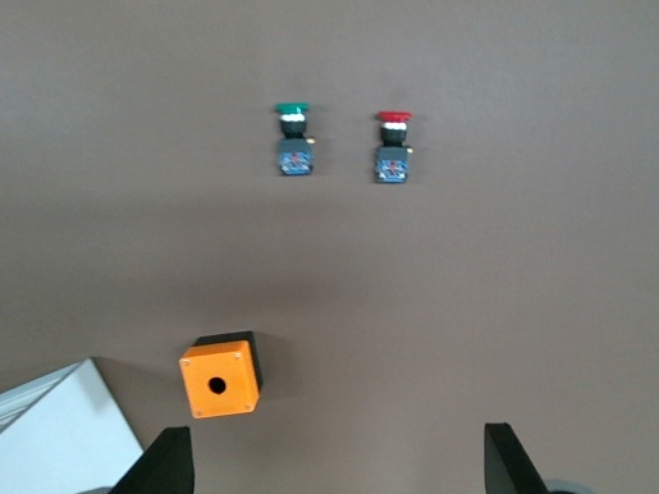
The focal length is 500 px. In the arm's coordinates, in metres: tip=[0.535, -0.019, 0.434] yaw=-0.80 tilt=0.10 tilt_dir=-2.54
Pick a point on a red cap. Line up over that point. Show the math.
Red cap: pixel (389, 115)
Going straight down, the gripper lands at: (364, 226)
Offset right in the image ~ 0.029 m
Offset up in the image ~ 0.125 m
Image right, in the arm's axes = (cos(yaw), sin(yaw)) = (cos(-0.80), sin(-0.80)) = (0.697, -0.717)
Image up, in the arm's axes = (-sin(yaw), cos(yaw)) = (0.717, 0.697)
Move = offset right * image right + offset up * image up = 0.029 * (0.697, -0.717) + 0.125 * (0.717, 0.697) = (0.110, 0.066) m
Goal = tip + move = (0.535, -0.019) + (0.110, 0.066) = (0.645, 0.047) m
Distance to move = sqrt(0.110**2 + 0.066**2) = 0.128 m
Lined up to begin with (within 0.02 m)? 0.128 >= 0.02, so no
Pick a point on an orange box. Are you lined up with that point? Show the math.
Orange box: pixel (219, 366)
Going straight down, the gripper lands at: (364, 226)
Offset right in the image ~ -0.167 m
Offset up in the image ~ -0.150 m
Image right, in the arm's axes = (cos(yaw), sin(yaw)) = (cos(-0.80), sin(-0.80)) = (0.697, -0.717)
Image up, in the arm's axes = (-sin(yaw), cos(yaw)) = (0.717, 0.697)
Move = offset right * image right + offset up * image up = -0.167 * (0.697, -0.717) + (-0.150) * (0.717, 0.697) = (-0.224, 0.015) m
Goal = tip + move = (0.535, -0.019) + (-0.224, 0.015) = (0.311, -0.004) m
Distance to move = sqrt((-0.224)**2 + 0.015**2) = 0.225 m
Lined up (within 0.02 m)? 0.225 >= 0.02, so no
